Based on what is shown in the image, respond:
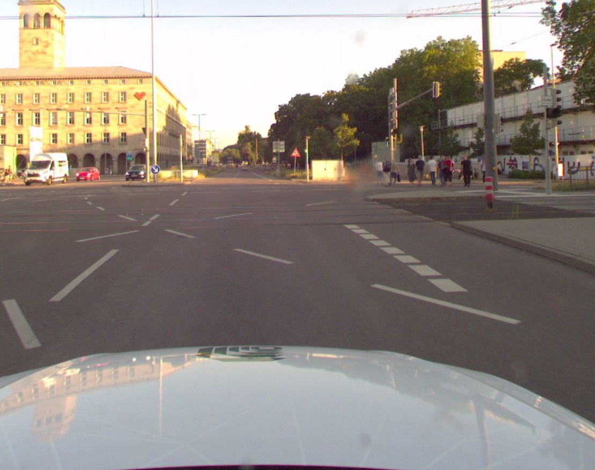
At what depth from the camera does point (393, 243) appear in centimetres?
895

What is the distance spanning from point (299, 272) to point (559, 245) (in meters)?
3.89

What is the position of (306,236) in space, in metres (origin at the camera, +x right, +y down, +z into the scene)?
(0.09, -0.01, 9.94)

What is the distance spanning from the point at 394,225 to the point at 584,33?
190 feet

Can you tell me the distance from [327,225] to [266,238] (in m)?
2.24

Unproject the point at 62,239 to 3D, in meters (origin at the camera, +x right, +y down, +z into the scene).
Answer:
(-4.48, 0.09, 9.51)

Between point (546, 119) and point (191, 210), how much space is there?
47.3 meters

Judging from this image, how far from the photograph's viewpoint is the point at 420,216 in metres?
13.1

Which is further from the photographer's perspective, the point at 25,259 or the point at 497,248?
the point at 497,248

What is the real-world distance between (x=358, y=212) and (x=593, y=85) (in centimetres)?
1476

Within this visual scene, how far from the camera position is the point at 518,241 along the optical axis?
8546 mm

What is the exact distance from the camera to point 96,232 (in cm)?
1045

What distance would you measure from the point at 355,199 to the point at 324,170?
1064 inches

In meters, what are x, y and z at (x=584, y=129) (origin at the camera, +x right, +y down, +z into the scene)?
(24.45, -9.30, 47.80)

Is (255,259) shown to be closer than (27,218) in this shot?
Yes

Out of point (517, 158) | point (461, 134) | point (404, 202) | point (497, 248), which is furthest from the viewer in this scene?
point (461, 134)

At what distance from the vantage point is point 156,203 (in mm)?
18541

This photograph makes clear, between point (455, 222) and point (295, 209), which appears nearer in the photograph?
point (455, 222)

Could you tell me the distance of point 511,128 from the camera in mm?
58860

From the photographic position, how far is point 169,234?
10115 mm

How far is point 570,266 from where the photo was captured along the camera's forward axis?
716cm

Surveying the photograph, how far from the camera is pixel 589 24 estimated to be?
55636 millimetres

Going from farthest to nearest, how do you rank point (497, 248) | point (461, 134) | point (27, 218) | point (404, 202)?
point (461, 134)
point (404, 202)
point (27, 218)
point (497, 248)
